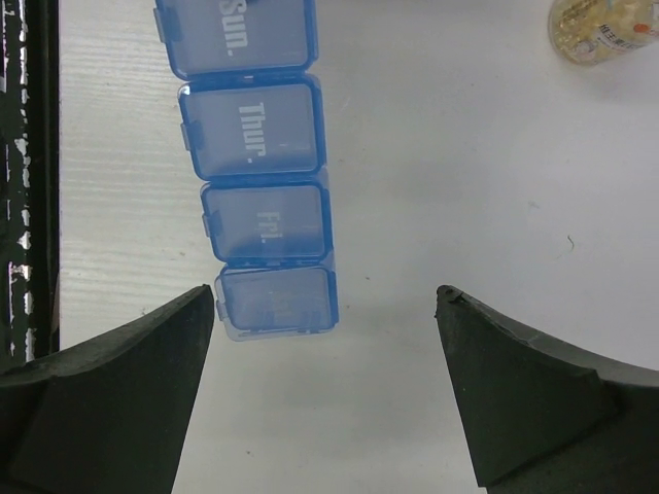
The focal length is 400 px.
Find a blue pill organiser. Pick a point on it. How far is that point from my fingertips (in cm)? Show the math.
Where the fingertips would meet: at (324, 293), depth ≈ 14.9 cm
Blue pill organiser: at (211, 36), depth ≈ 10.2 cm
Forward = object depth - fingertip depth = 10.2 - 14.9 = -4.7 cm
Right of the fingertips ≈ -2.8 cm
Down from the fingertips ≈ -7.1 cm
Total distance = √(forward² + right² + down²) = √((-4.7)² + (-2.8)² + (-7.1)²) = 9.0 cm
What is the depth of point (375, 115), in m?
0.231
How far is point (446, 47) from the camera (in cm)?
23.2
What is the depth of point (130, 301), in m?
0.223
